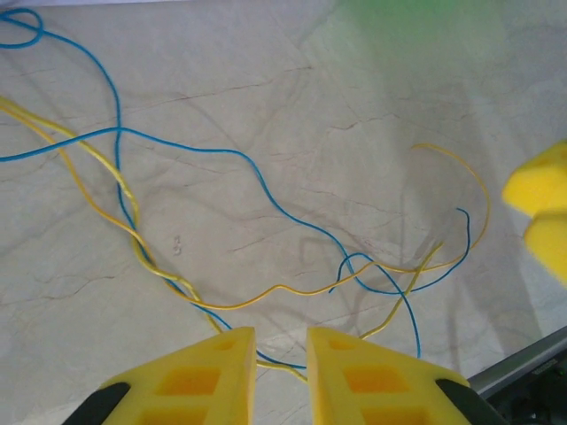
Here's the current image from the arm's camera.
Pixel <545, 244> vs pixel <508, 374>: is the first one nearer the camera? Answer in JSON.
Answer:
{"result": true}
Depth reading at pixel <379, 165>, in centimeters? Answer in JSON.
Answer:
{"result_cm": 28.2}
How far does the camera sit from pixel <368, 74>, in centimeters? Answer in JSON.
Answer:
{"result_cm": 28.0}
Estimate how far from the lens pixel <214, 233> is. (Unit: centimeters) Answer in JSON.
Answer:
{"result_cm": 21.7}
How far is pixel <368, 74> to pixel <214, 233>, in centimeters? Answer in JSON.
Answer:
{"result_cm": 17.9}
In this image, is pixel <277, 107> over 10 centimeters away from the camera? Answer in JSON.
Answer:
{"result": true}
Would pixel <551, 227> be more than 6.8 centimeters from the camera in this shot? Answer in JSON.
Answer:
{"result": true}
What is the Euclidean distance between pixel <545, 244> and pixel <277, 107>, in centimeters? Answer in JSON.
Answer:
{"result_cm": 17.4}
